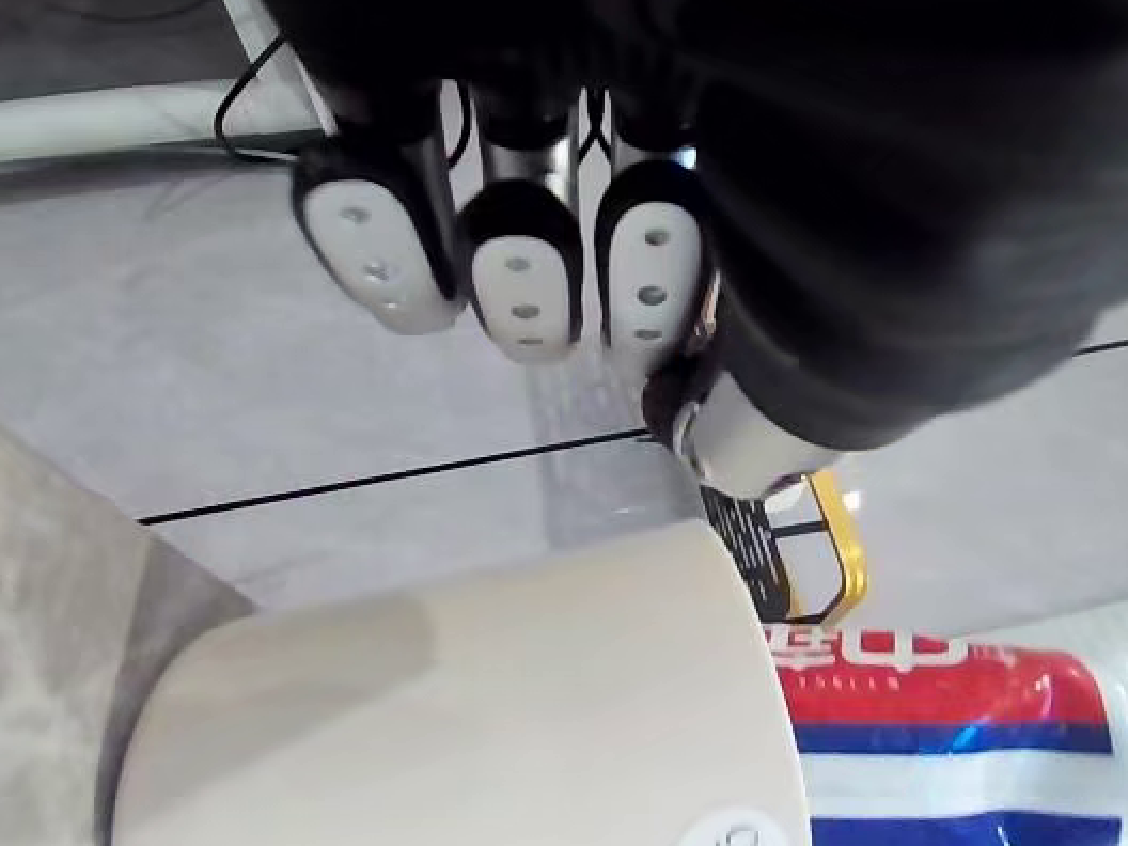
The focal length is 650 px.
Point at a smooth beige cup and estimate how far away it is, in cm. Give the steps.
Pixel: (577, 710)
Edge pixels: (154, 693), (778, 693)
Span in pixels = 778 - 154 = 624 px
Physical span ≈ 11.4 cm
Distance = focal length * physical span / span in pixels = 650 * 11.4 / 624 = 11.9 cm
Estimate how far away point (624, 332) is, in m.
0.113
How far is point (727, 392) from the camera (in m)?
0.103
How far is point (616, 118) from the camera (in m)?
0.092
